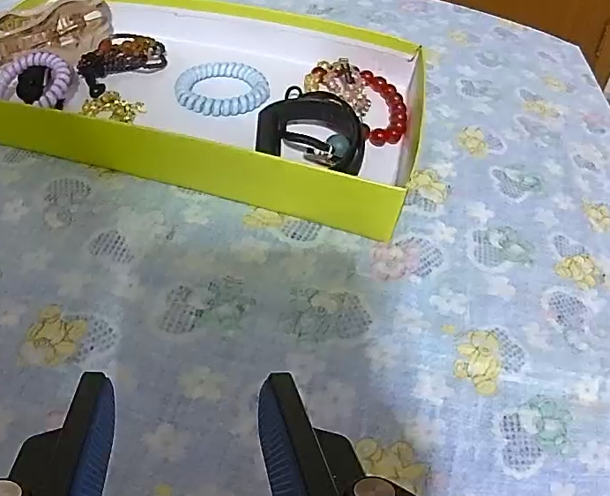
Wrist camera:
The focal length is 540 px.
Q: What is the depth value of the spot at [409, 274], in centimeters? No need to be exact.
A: 24 centimeters
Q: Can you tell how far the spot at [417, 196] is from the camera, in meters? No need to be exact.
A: 0.28 meters
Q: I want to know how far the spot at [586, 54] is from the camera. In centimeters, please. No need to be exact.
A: 124 centimeters
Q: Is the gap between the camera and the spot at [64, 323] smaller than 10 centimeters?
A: no
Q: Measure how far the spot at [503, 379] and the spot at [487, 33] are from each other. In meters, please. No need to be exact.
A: 0.34 meters
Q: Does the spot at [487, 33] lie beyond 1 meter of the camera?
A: no
